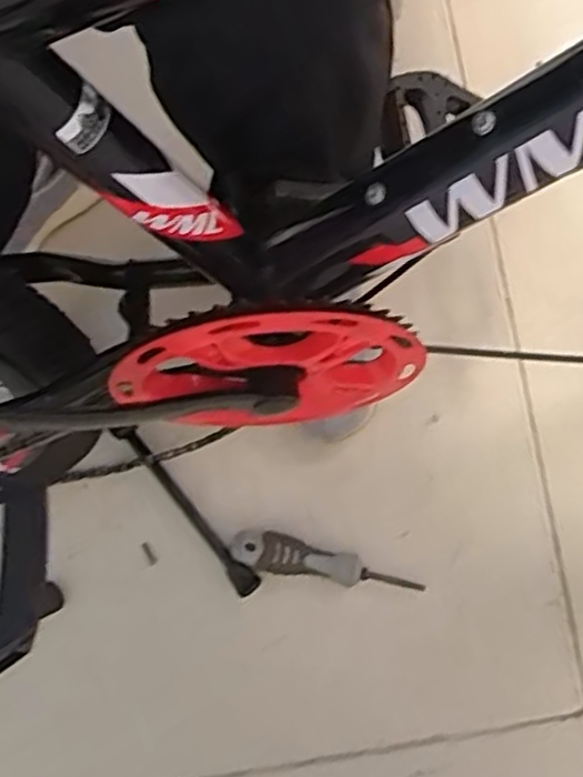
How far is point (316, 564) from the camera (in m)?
0.656
